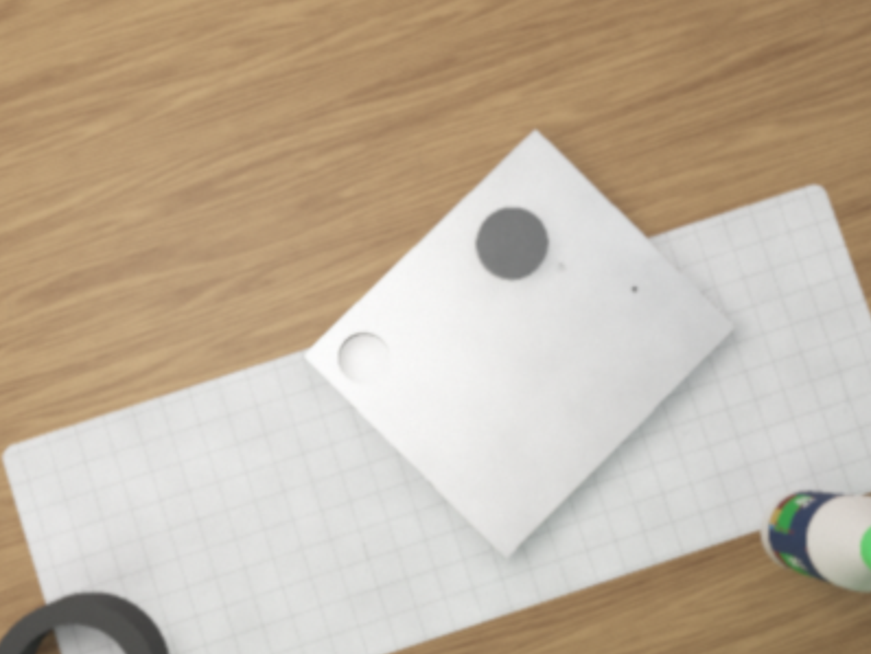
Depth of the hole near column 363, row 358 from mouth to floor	2.4 centimeters
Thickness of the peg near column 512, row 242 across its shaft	4.7 centimeters
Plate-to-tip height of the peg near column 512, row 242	1.2 centimeters
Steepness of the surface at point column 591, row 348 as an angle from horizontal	0 degrees
